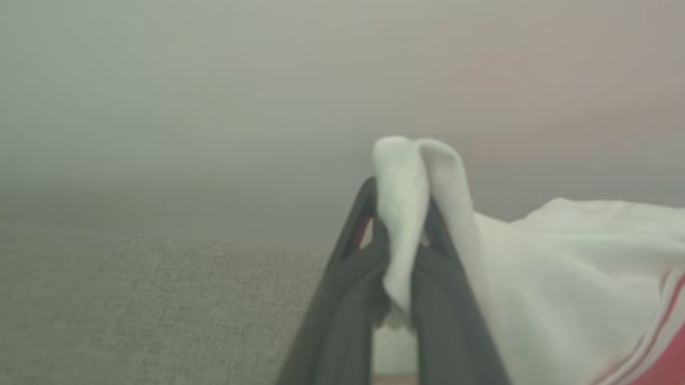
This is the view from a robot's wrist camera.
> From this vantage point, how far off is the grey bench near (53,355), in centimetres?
Estimated at 20.5cm.
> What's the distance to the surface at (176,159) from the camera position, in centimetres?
Looks like 41.8cm.
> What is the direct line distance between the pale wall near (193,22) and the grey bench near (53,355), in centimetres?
About 22.7cm apart.
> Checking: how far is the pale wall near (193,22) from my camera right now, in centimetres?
Its depth is about 33.3cm.
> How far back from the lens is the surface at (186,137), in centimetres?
40.2cm from the camera.
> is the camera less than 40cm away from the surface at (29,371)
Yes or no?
Yes
